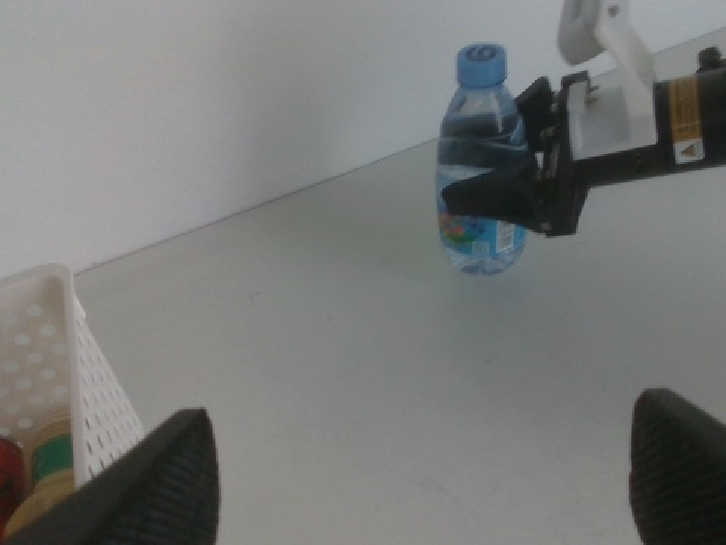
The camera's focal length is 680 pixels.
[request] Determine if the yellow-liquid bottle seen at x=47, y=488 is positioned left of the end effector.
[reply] Yes.
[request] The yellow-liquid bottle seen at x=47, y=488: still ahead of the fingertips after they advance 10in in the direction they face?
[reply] No.
